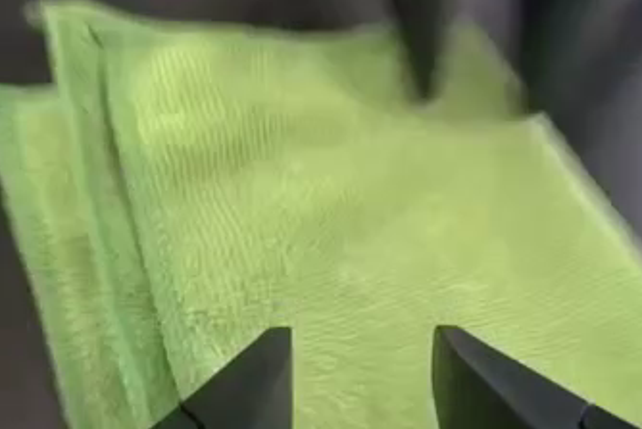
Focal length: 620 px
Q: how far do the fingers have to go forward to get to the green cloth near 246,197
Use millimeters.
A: 74 mm
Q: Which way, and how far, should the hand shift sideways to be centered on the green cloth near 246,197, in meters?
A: Left: 0.028 m
